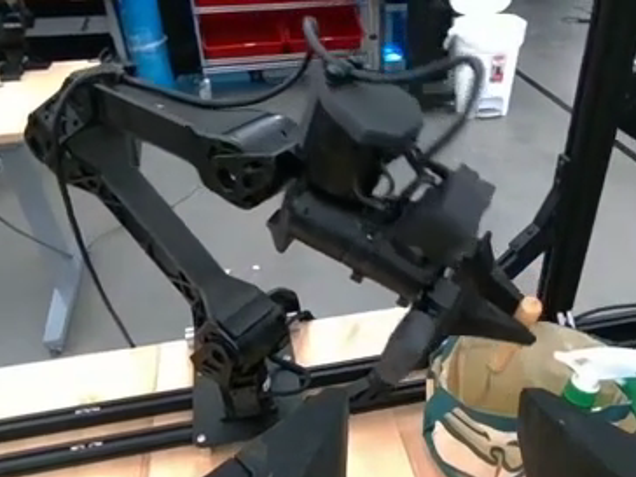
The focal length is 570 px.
Is the turned wooden handle located at (530, 308) within a radius of 20 centimeters around the gripper fingertips?
[1] Yes [2] No
-> [2]
